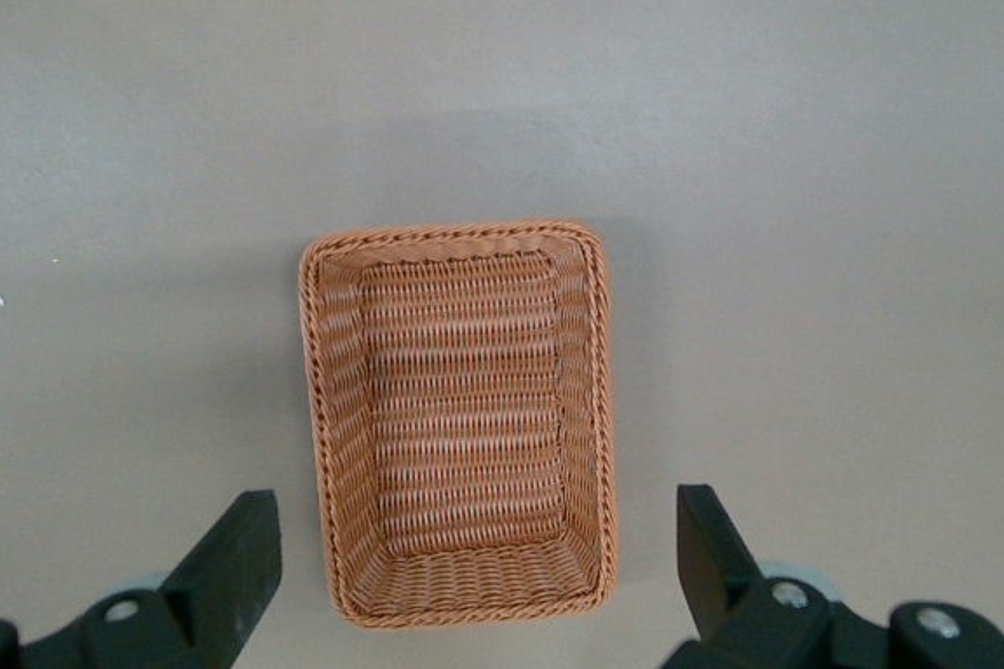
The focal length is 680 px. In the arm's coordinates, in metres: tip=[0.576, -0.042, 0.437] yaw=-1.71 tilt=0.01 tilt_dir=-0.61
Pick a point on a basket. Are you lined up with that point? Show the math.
Basket: at (319, 427)
Where the gripper would land: (503, 270)
Offset right in the picture ≈ -0.152 m
Offset up in the picture ≈ -0.122 m
Picture right, in the arm's axes = (cos(yaw), sin(yaw)) = (cos(-1.71), sin(-1.71)) = (-0.139, -0.990)
Picture up, in the arm's axes = (-sin(yaw), cos(yaw)) = (0.990, -0.139)
Move = offset right · picture right + offset up · picture up = -0.152 · (-0.139, -0.990) + (-0.122) · (0.990, -0.139) = (-0.100, 0.167) m
Goal = tip + move = (0.576, -0.042) + (-0.100, 0.167) = (0.476, 0.125) m
Distance to move = √((-0.100)² + 0.167²) = 0.195 m
Lined up (within 0.02 m)? 0.195 ≥ 0.02, so no
